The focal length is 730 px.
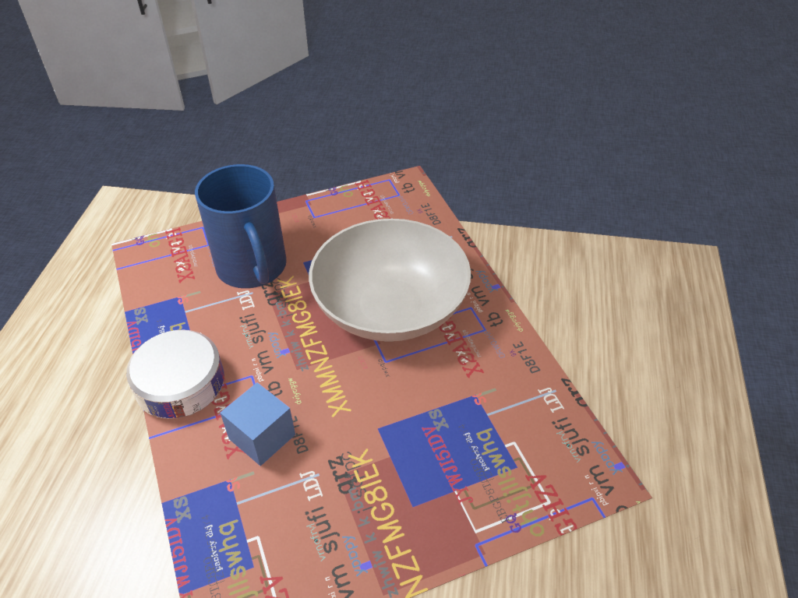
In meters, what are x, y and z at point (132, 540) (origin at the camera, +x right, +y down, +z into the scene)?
(-0.219, 0.198, 0.595)

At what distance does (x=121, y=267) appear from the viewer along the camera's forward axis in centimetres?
81.2

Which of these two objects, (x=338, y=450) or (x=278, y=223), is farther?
(x=278, y=223)

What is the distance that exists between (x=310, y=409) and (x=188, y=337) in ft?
0.452

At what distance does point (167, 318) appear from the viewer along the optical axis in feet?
2.492

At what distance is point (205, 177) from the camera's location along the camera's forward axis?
2.457ft

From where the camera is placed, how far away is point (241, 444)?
640mm

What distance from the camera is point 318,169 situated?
6.581ft

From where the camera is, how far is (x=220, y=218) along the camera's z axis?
71.6cm

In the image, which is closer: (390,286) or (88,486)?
(88,486)

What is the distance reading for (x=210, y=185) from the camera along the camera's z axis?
0.760 m

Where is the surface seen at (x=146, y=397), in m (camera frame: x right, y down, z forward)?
(-0.226, 0.088, 0.651)

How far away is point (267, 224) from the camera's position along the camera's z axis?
0.743 metres

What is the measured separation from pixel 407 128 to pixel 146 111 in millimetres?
801

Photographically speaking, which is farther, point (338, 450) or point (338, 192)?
point (338, 192)

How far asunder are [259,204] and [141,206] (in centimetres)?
24.3

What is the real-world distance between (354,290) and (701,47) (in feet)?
7.052
